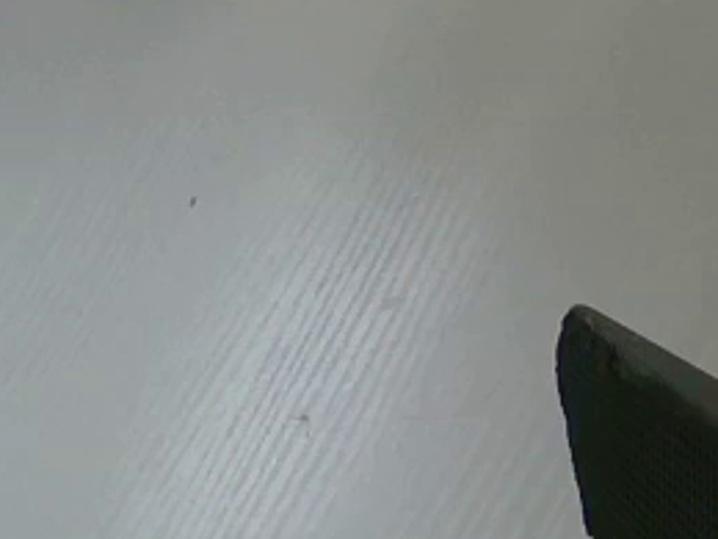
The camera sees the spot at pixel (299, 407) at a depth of 13.9 inches.
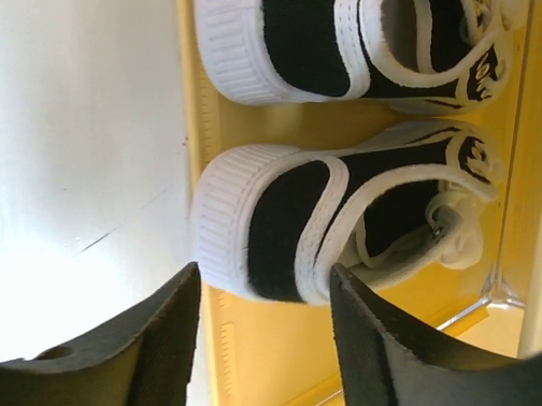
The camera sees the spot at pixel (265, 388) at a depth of 10.5 inches.
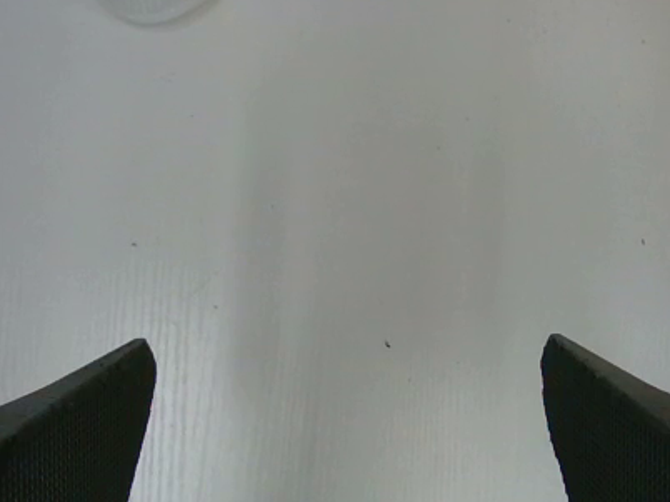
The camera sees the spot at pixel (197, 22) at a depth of 15.9 inches.
